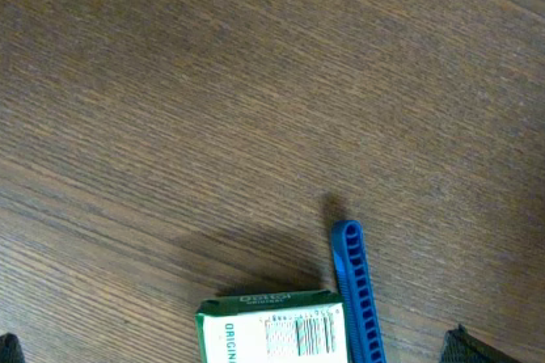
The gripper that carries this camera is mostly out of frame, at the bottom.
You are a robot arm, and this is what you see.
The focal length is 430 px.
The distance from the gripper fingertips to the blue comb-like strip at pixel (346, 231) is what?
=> Something like 3.7 in.
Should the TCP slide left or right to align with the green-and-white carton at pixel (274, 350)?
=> That's right.
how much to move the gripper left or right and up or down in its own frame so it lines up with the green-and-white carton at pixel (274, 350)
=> Move the gripper 0.6 in right and 1.7 in down.
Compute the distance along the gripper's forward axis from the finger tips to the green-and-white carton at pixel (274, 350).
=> About 1.8 in along the axis.
